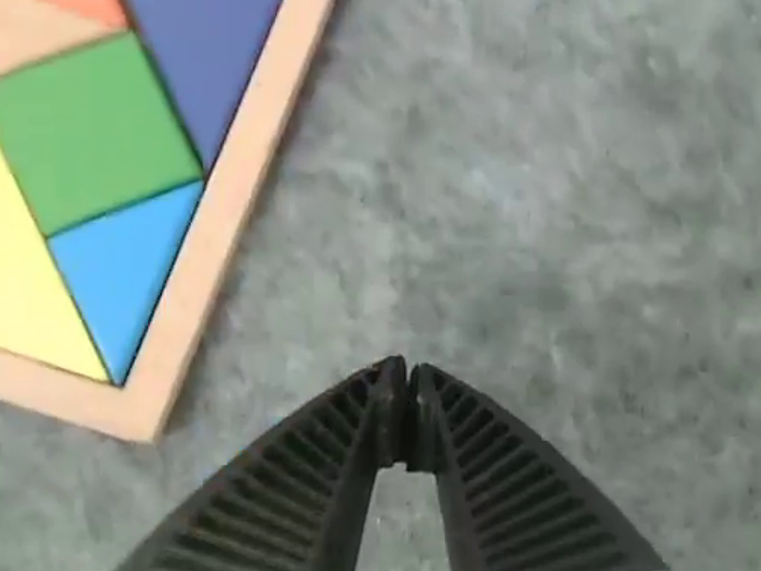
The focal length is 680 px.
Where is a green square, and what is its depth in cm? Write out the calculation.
Position in the image: (83, 120)
Endpoints: (7, 163), (167, 101)
Size in pixels = sqrt((167 - 7)^2 + (163 - 101)^2) = 172 px
True size: about 3.7 cm
Distance from the camera = focal length * true size / size in pixels = 680 * 3.7 / 172 = 14.6 cm
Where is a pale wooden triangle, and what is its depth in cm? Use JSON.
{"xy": [12, 29], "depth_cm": 15.6}
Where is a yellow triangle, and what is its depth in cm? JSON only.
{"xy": [18, 309], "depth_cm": 15.1}
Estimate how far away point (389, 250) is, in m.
0.168
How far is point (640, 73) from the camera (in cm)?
18.2
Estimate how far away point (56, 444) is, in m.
0.154
